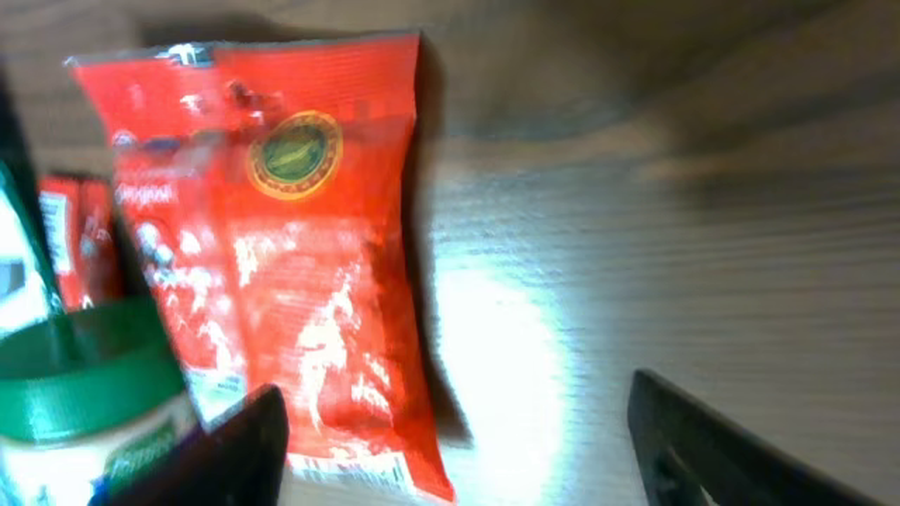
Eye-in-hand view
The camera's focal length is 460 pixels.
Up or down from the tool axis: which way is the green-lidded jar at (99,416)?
down
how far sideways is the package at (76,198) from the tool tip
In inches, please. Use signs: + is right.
-6.2
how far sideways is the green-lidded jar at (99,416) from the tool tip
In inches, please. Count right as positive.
-4.6
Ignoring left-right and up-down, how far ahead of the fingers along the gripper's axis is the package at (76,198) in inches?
4.3
